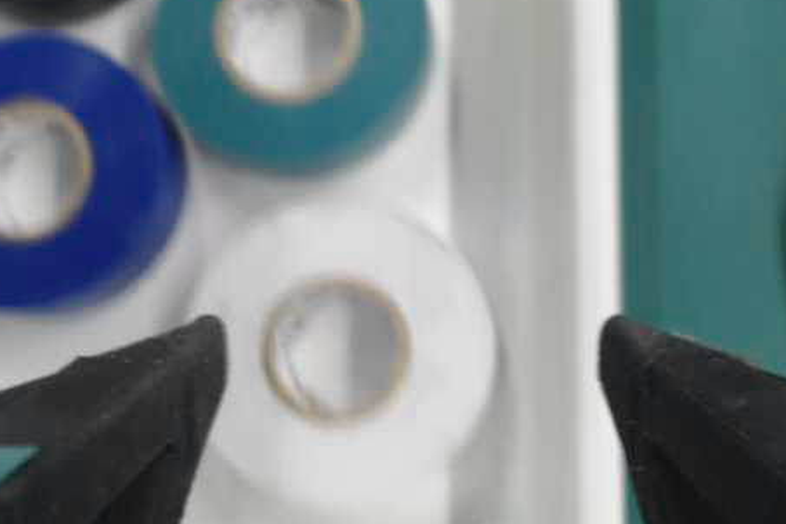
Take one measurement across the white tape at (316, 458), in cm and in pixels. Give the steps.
Actual span ~ 7.3 cm
Edge pixels: (330, 205), (364, 502)
Span in pixels = sqrt((364 - 330)**2 + (502 - 205)**2) = 299 px
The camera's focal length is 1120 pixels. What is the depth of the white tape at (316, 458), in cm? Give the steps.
Depth = focal length * actual span / span in pixels = 1120 * 7.3 / 299 = 27.3 cm
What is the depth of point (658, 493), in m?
0.141
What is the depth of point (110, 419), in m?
0.121
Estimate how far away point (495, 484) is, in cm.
28.2
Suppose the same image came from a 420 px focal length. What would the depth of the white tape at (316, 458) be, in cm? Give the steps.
Depth = focal length * actual span / span in pixels = 420 * 7.3 / 299 = 10.3 cm
